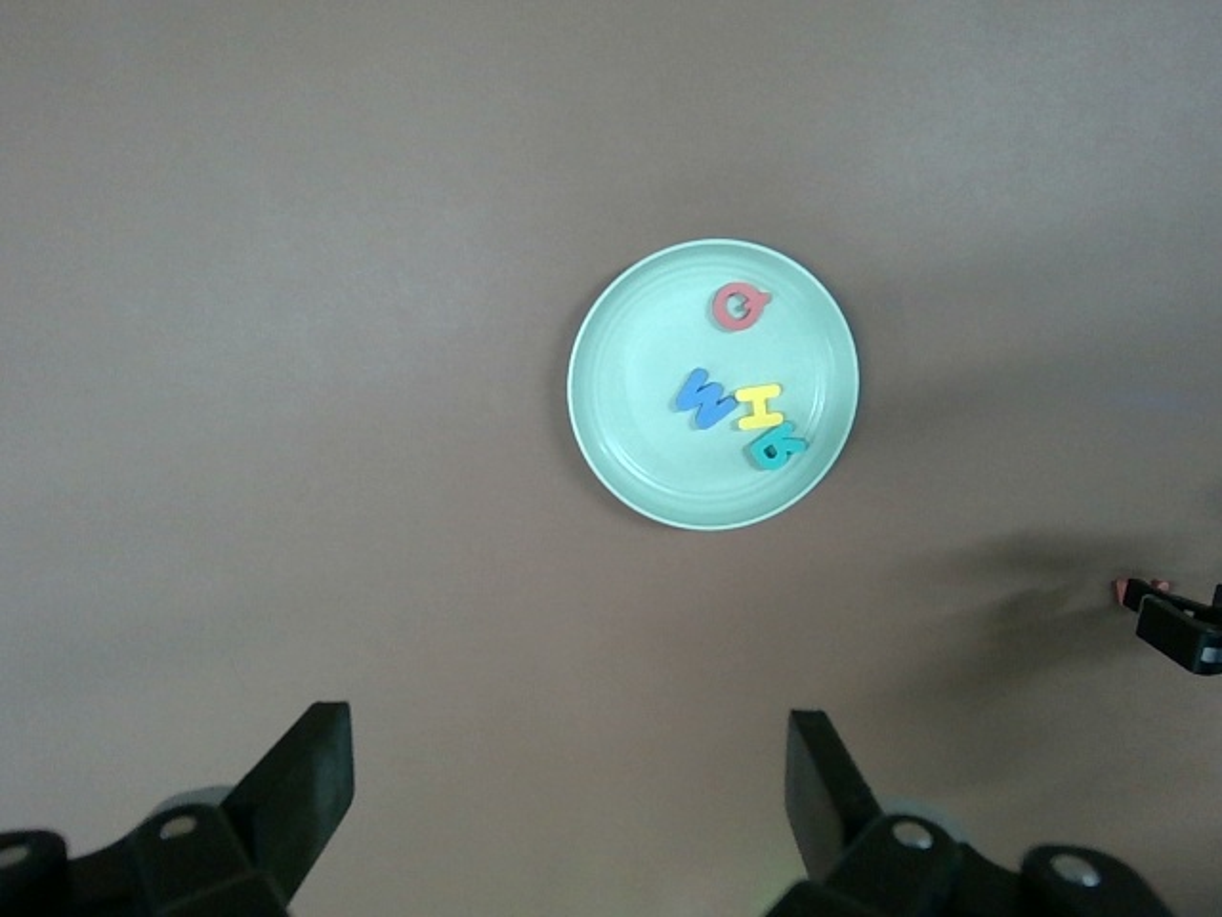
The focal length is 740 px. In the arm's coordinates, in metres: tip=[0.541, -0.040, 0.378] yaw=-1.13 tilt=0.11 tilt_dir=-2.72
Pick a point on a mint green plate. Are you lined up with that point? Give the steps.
Mint green plate: pixel (652, 329)
Going straight down, the gripper lands at: (603, 453)
Gap right in the picture ≈ 0.037 m
Gap up in the picture ≈ 0.085 m
Picture right, in the arm's axes = (cos(yaw), sin(yaw)) = (cos(-1.13), sin(-1.13)) = (0.427, -0.904)
Picture up, in the arm's axes = (-sin(yaw), cos(yaw)) = (0.904, 0.427)
Move = gap right × picture right + gap up × picture up = 0.037 × (0.427, -0.904) + 0.085 × (0.904, 0.427) = (0.093, 0.003) m
New position = tip + move = (0.541, -0.040) + (0.093, 0.003) = (0.634, -0.037) m
Length of the move = √(0.093² + 0.003²) = 0.093 m
Lined up (within 0.02 m)? 0.093 ≥ 0.02, so no
